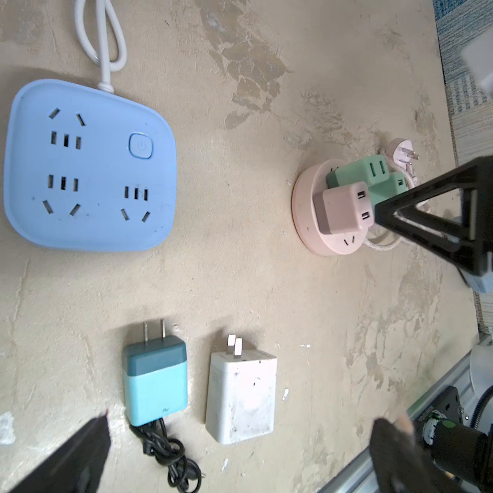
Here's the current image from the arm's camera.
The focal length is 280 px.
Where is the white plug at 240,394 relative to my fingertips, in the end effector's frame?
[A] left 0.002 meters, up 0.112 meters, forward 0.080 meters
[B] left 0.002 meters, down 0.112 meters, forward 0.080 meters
[B] left 0.002 meters, down 0.112 meters, forward 0.080 meters
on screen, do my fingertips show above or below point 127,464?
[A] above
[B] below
[A] above
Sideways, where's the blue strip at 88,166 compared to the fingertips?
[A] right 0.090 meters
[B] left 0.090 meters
[B] left 0.090 meters
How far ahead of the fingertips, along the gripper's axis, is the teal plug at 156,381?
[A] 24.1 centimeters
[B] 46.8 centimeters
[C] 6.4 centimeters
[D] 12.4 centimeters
[C] 6.4 centimeters
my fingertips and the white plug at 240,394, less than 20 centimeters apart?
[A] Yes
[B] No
[A] Yes
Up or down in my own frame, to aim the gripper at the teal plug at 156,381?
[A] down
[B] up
[A] down
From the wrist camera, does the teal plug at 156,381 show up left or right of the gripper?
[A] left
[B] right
[A] left
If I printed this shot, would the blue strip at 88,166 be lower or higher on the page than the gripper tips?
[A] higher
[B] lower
[A] higher
